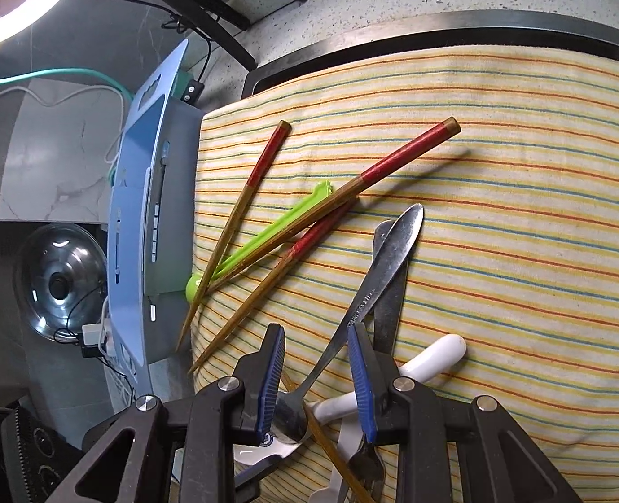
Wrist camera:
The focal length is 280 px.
How far apart are the metal fork located at (368,463) and the spot at pixel (520,221) in real space, point to point? In mm, please.
Answer:
143 mm
In terms of distance to the camera, which is greater: the metal fork located at (368,463) or the spot at pixel (169,266)?
Answer:
the spot at pixel (169,266)
Is the spot at pixel (520,221) nearer to the point the photo was taken from than the spot at pixel (358,157)?
Answer:
yes
Which is the more distant of the spot at pixel (261,368) and the spot at pixel (178,112)?
Answer:
the spot at pixel (178,112)
how far away is the spot at pixel (388,457) from the camera in this shot
In mm, please.
Answer:
114 mm
Depth reading at the spot at pixel (322,138)? In mm, please.
Answer:
146 mm
